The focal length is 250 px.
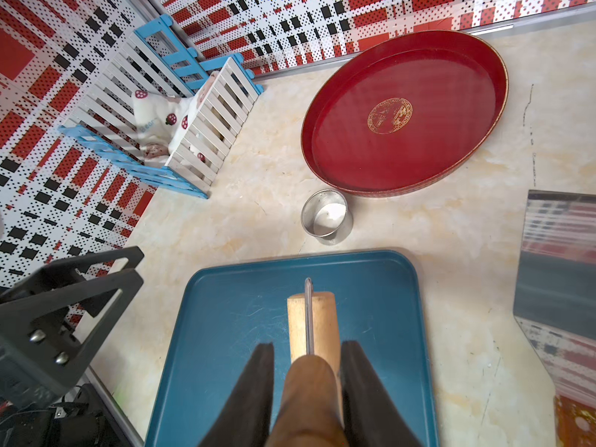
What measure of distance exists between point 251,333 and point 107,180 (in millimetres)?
554

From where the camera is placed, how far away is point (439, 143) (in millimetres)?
346

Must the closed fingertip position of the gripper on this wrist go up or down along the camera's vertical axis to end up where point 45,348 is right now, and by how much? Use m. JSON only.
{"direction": "down", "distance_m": 0.027}

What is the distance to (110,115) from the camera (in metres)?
0.614

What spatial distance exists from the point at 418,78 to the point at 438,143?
0.137 metres

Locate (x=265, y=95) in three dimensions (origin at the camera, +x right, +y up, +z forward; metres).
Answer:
(-0.080, 0.297, 0.621)

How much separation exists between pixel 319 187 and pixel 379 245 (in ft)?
0.466

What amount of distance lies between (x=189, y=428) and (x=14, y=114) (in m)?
0.634

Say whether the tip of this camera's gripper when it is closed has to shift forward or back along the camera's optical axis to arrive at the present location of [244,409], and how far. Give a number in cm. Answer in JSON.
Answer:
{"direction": "back", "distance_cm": 3.8}

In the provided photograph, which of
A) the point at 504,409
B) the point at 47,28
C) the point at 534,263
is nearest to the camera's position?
the point at 504,409

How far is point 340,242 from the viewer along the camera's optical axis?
36.1cm

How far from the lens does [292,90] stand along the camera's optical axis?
577mm

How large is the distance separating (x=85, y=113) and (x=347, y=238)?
0.646 meters

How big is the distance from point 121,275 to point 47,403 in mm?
86

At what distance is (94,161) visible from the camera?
0.614 metres

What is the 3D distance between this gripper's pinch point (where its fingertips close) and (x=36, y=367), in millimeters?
187

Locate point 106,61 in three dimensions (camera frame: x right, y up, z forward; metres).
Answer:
(-0.457, 0.362, 0.602)

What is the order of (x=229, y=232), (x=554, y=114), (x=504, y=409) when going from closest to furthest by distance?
(x=504, y=409) → (x=554, y=114) → (x=229, y=232)

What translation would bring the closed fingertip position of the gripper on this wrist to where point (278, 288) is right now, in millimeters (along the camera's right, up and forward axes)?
(-31, -40, 278)

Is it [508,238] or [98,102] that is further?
[98,102]

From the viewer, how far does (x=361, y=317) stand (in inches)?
11.81

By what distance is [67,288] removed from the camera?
181 mm

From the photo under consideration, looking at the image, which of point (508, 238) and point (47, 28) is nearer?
point (508, 238)

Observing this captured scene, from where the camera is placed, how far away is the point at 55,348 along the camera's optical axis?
0.571ft

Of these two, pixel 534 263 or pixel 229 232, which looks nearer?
pixel 534 263

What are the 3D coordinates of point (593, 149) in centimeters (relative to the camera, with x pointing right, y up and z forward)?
(32.2, 7.5, 26.1)

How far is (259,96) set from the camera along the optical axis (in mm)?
633
